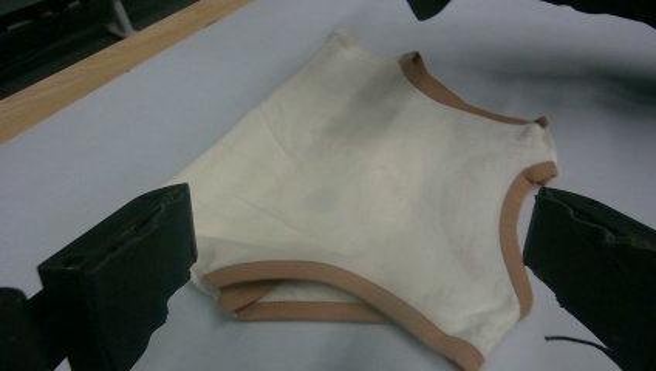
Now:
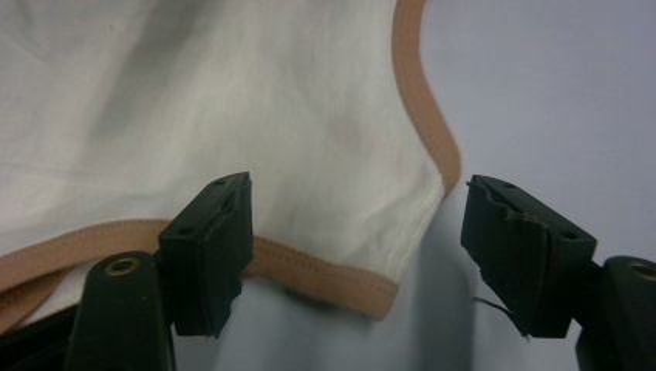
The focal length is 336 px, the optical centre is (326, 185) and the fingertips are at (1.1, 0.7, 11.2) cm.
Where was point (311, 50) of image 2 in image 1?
[452, 203]
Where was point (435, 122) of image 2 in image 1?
[521, 272]
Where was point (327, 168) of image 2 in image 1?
[451, 276]
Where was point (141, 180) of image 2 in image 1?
[337, 244]
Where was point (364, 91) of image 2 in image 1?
[480, 240]
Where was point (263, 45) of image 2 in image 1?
[423, 190]
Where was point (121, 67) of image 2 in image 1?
[333, 172]
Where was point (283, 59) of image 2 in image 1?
[435, 203]
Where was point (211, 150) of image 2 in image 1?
[382, 242]
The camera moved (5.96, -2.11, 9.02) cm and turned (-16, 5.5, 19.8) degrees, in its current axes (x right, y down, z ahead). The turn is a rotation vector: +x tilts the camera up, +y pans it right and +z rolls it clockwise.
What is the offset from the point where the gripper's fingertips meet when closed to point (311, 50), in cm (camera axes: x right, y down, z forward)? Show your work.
Match in image 1: (452, 203)
Lens distortion: small
With the camera's turn undone = (452, 203) rotated by (16, -5.5, -19.8) degrees = (404, 71)
Shift in x = 404 - 311 = 93 px
Pixels from centre = 404 - 326 = 78 px
Depth = (focal length * move right - pixels from centre * move ahead) / shift = (336 * 5.96 - 78 * 9.02) / 93 = (2002.56 - 703.56) / 93 = 1299 / 93 = 14.0 cm
Right of the camera = (x - centre x) * depth / focal length = (311 - 326) * 14.0 / 336 = -0.6 cm
Down from the camera = (y - centre y) * depth / focal length = (50 - 185) * 14.0 / 336 = -5.6 cm
From the fingertips = (right, down, depth) - fingertips = (-0.6, -5.6, 14.0) - (1.1, 0.7, 11.2) = (-1.7, -6.3, 2.8) cm
Between the fingers? no
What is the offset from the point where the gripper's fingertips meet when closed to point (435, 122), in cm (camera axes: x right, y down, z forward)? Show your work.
Match in image 1: (521, 272)
Lens distortion: small
With the camera's turn undone = (521, 272) rotated by (16, -5.5, -19.8) degrees = (481, 115)
Shift in x = 481 - 435 = 46 px
Pixels from centre = 481 - 326 = 155 px
Depth = (focal length * move right - pixels from centre * move ahead) / shift = (336 * 5.96 - 155 * 9.02) / 46 = (2002.56 - 1398.1) / 46 = 604.46 / 46 = 13.1 cm
Right of the camera = (x - centre x) * depth / focal length = (435 - 326) * 13.1 / 336 = 4.2 cm
Down from the camera = (y - centre y) * depth / focal length = (122 - 185) * 13.1 / 336 = -2.5 cm
From the fingertips = (right, down, depth) - fingertips = (4.2, -2.5, 13.1) - (1.1, 0.7, 11.2) = (3.1, -3.2, 1.9) cm
Between the fingers? no
